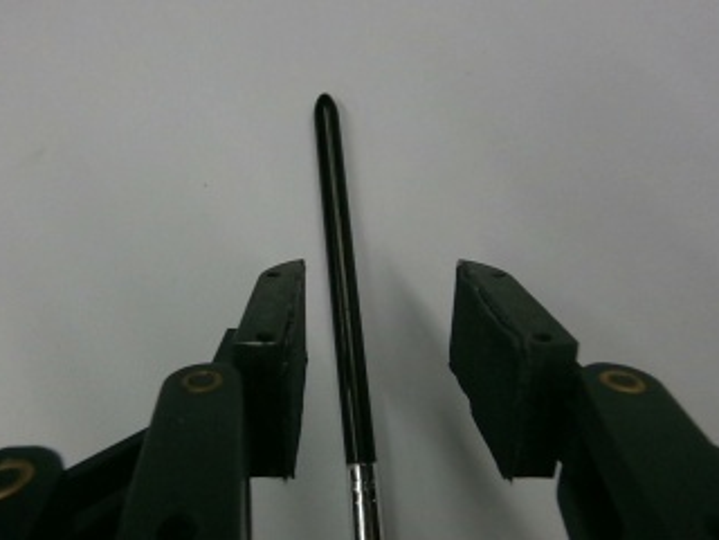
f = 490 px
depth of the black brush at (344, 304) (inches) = 5.2
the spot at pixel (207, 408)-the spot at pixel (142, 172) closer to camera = spot at pixel (207, 408)
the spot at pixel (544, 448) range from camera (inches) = 3.0
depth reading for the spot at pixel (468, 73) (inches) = 6.0
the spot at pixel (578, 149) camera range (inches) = 5.8
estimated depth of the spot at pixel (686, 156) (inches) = 5.8
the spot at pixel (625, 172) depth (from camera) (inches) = 5.7
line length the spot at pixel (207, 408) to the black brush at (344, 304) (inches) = 2.8
